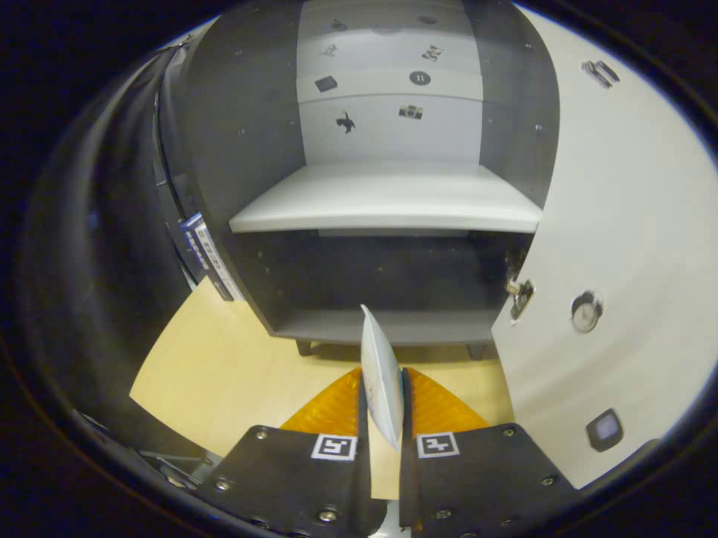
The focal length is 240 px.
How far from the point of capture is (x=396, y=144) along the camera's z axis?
1.311ft

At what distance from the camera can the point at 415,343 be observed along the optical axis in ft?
1.02

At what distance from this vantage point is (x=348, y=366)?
1.346ft

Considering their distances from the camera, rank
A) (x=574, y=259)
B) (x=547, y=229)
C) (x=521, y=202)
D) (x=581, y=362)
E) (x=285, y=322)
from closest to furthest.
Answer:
(x=581, y=362)
(x=574, y=259)
(x=547, y=229)
(x=521, y=202)
(x=285, y=322)

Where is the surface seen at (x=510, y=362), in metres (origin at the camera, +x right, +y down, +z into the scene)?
(0.170, 0.123, 0.222)

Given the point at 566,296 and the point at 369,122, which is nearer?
the point at 566,296

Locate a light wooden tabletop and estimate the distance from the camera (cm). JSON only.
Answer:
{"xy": [224, 373], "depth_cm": 40.9}

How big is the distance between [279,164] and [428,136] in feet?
0.88

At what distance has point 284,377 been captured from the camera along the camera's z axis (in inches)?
15.79

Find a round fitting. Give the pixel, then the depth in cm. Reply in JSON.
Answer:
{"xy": [585, 311], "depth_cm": 11.6}

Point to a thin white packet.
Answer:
(379, 367)

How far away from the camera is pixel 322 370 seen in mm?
407

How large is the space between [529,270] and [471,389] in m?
0.27

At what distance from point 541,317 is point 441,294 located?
0.678 ft

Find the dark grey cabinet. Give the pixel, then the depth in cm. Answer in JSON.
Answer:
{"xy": [224, 149], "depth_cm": 21.2}

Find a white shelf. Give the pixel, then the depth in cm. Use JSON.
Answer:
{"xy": [389, 202], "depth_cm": 25.0}

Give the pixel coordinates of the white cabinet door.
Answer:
(635, 247)

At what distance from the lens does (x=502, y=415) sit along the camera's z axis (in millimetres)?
280

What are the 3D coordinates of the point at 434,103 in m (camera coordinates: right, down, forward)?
(0.123, -0.349, 0.332)

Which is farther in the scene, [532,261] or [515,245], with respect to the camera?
[515,245]

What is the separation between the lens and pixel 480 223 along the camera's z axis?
0.21 m

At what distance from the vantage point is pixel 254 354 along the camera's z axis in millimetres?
447

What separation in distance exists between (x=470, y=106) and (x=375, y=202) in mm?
329
